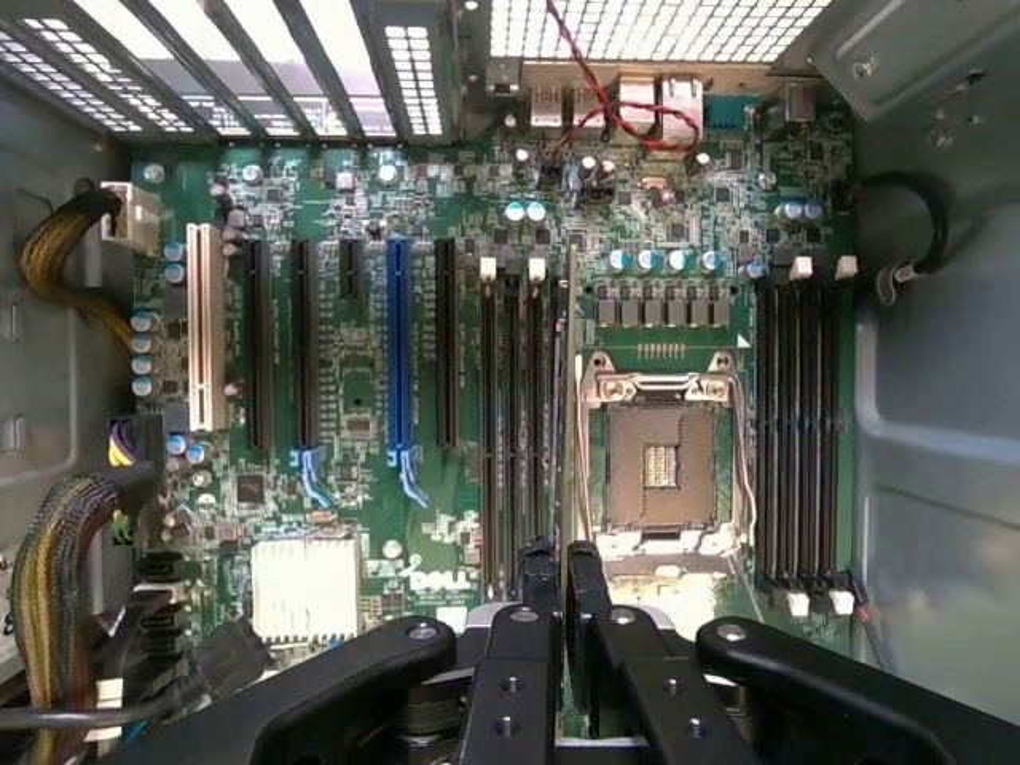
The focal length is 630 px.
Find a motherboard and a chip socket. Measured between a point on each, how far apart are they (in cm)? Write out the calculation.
Motherboard: pixel (419, 359), depth ≈ 27.8 cm
Chip socket: pixel (660, 455), depth ≈ 28.2 cm
Gap across the image ≈ 11.6 cm
Depth gap = 28.2 - 27.8 = 0.4 cm
Distance = √(gap across the image² + depth gap²) = √(11.6² + 0.4²) = 11.6 cm
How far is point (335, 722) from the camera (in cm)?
8.6
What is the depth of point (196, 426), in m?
0.258
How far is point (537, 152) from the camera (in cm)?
27.7
